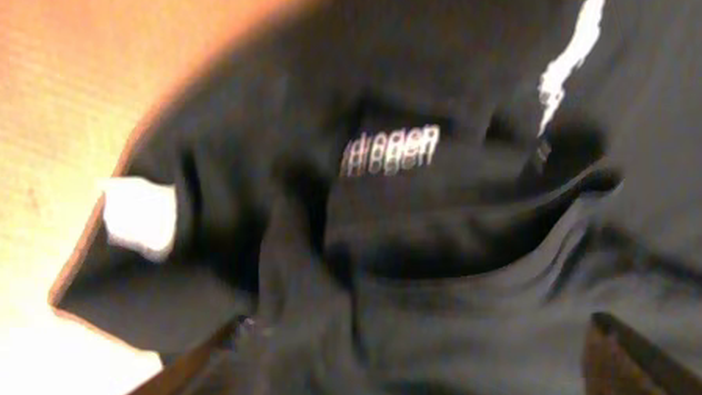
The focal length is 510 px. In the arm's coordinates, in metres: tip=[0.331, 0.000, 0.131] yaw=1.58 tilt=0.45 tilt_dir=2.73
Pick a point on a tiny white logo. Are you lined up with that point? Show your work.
Tiny white logo: at (572, 57)
Going straight down, the gripper lands at: (352, 216)
Gap right in the picture ≈ 0.107 m
Gap up in the picture ≈ 0.077 m
Picture right, in the arm's axes = (cos(yaw), sin(yaw)) = (cos(1.58), sin(1.58)) = (-0.009, 1.000)
Picture up, in the arm's axes = (-sin(yaw), cos(yaw)) = (-1.000, -0.009)
Move = gap right × picture right + gap up × picture up = 0.107 × (-0.009, 1.000) + 0.077 × (-1.000, -0.009) = (-0.078, 0.106) m
Target = tip + move = (0.331, 0.000) + (-0.078, 0.106) = (0.253, 0.106) m
Distance to move = √((-0.078)² + 0.106²) = 0.132 m
Lined up (within 0.02 m)? 0.132 ≥ 0.02, so no
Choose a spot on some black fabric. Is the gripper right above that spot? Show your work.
Black fabric: at (426, 276)
Going straight down, the gripper lands at: (352, 216)
Gap right in the picture ≈ 0.036 m
Gap up in the picture ≈ -0.029 m
Picture right, in the arm's axes = (cos(yaw), sin(yaw)) = (cos(1.58), sin(1.58)) = (-0.009, 1.000)
Picture up, in the arm's axes = (-sin(yaw), cos(yaw)) = (-1.000, -0.009)
Move = gap right × picture right + gap up × picture up = 0.036 × (-0.009, 1.000) + (-0.029) × (-1.000, -0.009) = (0.029, 0.036) m
Target = tip + move = (0.331, 0.000) + (0.029, 0.036) = (0.360, 0.036) m
Distance to move = √(0.029² + 0.036²) = 0.046 m
Lined up (within 0.02 m)? 0.046 ≥ 0.02, so no
